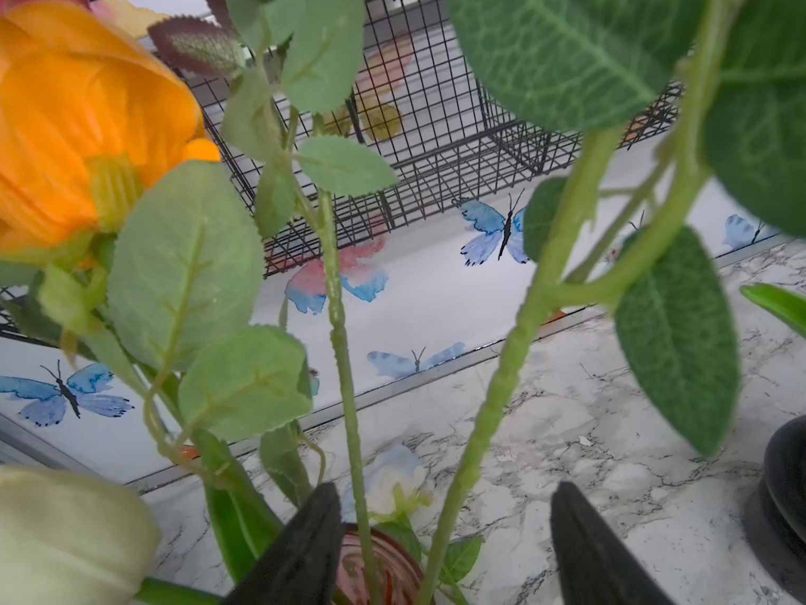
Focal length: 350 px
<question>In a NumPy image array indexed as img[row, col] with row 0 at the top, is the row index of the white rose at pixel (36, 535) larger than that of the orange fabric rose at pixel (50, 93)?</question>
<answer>yes</answer>
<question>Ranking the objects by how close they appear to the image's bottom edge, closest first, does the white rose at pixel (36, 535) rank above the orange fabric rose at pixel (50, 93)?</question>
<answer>yes</answer>
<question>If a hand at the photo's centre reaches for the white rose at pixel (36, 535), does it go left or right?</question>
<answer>left</answer>
